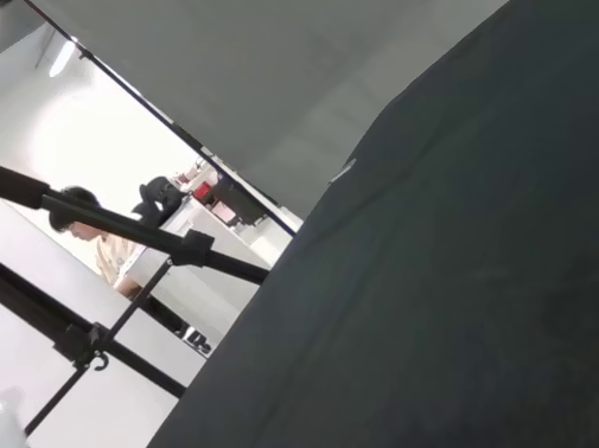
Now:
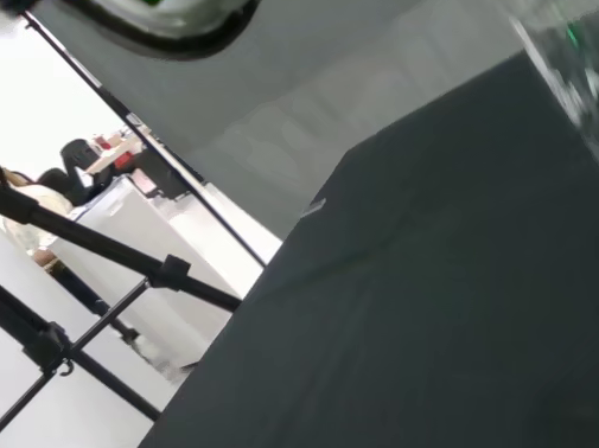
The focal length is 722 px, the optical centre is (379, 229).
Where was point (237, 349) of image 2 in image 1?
[260, 314]
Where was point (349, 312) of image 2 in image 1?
[367, 250]
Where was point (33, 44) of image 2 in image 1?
[110, 91]
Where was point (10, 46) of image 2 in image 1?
[89, 96]
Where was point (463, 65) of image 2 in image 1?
hidden
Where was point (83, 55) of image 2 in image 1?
[138, 78]
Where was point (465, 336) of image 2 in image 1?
[484, 236]
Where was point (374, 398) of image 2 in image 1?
[382, 326]
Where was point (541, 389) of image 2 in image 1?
[570, 265]
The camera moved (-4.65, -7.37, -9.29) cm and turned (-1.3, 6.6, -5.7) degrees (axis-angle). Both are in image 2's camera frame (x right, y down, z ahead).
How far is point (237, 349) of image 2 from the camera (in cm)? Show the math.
In image 1: (260, 314)
Lens distortion: small
Corrected for the turn = (260, 314) rotated by (1.3, -6.6, 5.7) degrees = (166, 283)
Shift in x = 166 - 237 = -71 px
Pixels from centre = 166 - 379 = -213 px
Depth = (focal length * move right - pixels from centre * move ahead) / shift = (722 * (-4.65) - (-213) * (-9.29)) / (-71) = (-3357.3 - 1978.77) / (-71) = -5336.07 / (-71) = 75.2 cm
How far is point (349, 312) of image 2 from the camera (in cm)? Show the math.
In image 1: (367, 250)
Lens distortion: small
Corrected for the turn = (367, 250) rotated by (1.3, -6.6, 5.7) degrees = (282, 228)
Shift in y = 228 - 312 = -84 px
Pixels from centre = 228 - 229 = -1 px
Depth = (focal length * move down - pixels from centre * move ahead) / shift = (722 * (-7.37) - (-1) * (-9.29)) / (-84) = (-5321.14 - 9.29) / (-84) = -5330.43 / (-84) = 63.5 cm
